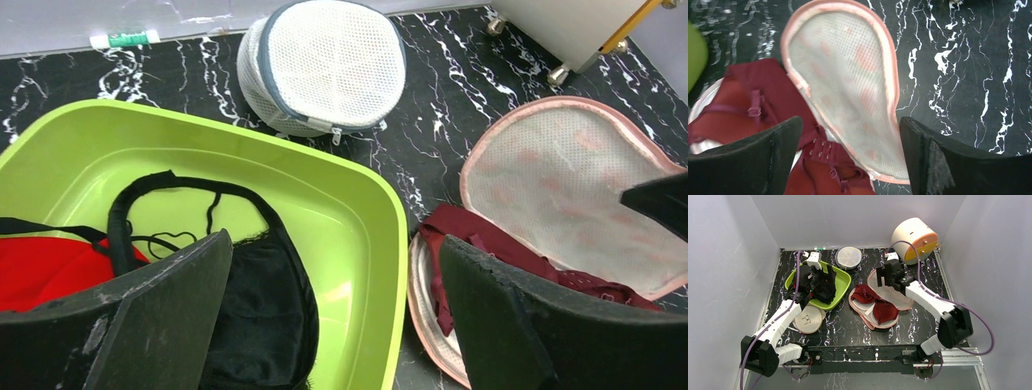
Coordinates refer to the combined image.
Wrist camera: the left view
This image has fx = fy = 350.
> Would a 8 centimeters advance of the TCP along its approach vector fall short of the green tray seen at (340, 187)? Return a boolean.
True
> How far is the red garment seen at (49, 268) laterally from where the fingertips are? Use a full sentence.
With respect to the gripper tips, the lateral displacement of the red garment seen at (49, 268) is 23.5 centimeters to the left.
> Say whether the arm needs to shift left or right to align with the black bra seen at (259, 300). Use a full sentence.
Aligning the TCP with the black bra seen at (259, 300) requires a shift to the left.
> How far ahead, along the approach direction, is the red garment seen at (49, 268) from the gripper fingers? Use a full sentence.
For the fingertips to be even with the red garment seen at (49, 268), the arm must advance 5.5 centimeters.
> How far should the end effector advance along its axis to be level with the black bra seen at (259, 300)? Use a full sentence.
Looking down the gripper's axis, the fingertips are behind the black bra seen at (259, 300) by 5.1 centimeters.
